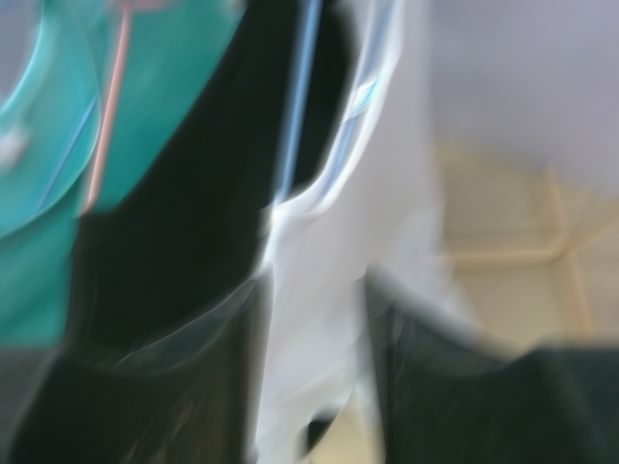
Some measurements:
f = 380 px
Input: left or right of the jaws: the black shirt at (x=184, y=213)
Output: left
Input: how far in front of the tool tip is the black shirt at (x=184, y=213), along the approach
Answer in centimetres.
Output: 7.4 cm
